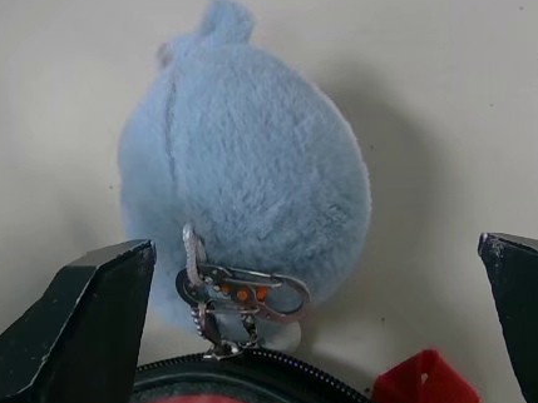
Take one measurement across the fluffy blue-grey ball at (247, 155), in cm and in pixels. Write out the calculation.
Physical span ~ 6.2 cm
Edges: (120, 180), (354, 135)
Span in pixels = sqrt((354 - 120)**2 + (180 - 135)**2) = 238 px
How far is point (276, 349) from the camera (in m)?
0.137
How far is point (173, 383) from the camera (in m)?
0.136
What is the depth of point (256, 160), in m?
0.112
